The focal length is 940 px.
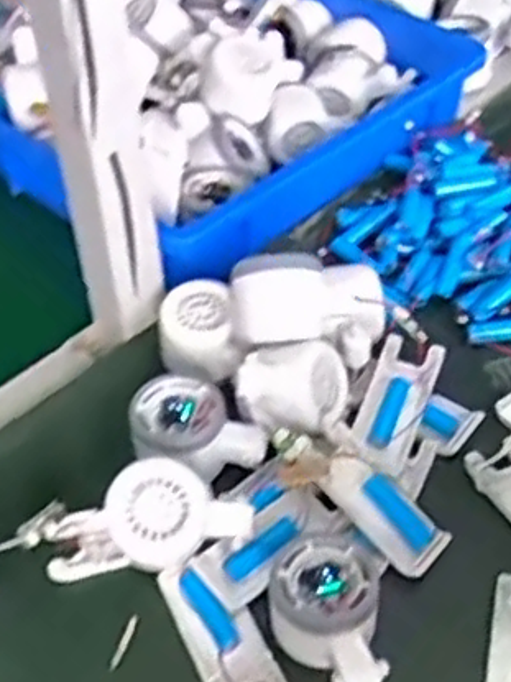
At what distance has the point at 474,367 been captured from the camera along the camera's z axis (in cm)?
66.8

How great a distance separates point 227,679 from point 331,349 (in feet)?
0.71

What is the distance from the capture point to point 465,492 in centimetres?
58.4

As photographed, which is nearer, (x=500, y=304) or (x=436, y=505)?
(x=436, y=505)

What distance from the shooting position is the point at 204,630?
0.51m

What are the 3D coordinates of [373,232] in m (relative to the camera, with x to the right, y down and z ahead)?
(0.091, -0.083, 0.735)

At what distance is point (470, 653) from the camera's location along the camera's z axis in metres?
0.51

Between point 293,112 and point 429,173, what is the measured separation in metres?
0.14

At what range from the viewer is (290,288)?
1.997ft

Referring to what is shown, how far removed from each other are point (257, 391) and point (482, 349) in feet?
0.64

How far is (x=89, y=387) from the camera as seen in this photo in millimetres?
668

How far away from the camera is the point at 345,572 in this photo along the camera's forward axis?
49.4 centimetres

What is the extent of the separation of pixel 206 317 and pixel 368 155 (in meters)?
0.25

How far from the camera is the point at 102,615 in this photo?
0.53 meters

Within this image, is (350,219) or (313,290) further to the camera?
(350,219)

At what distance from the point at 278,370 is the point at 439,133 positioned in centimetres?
33.8

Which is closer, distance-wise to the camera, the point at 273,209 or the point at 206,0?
the point at 273,209

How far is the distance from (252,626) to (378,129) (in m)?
0.46

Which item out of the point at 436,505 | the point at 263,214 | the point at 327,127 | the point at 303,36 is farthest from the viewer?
the point at 303,36

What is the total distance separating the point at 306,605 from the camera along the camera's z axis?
0.48 metres

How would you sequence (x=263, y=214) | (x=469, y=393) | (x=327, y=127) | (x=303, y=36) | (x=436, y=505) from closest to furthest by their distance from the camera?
(x=436, y=505) → (x=469, y=393) → (x=263, y=214) → (x=327, y=127) → (x=303, y=36)

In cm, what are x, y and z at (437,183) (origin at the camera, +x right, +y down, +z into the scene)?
(14.4, -12.4, 75.6)

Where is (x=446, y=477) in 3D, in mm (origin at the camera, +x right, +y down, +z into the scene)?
(121, 87, 593)
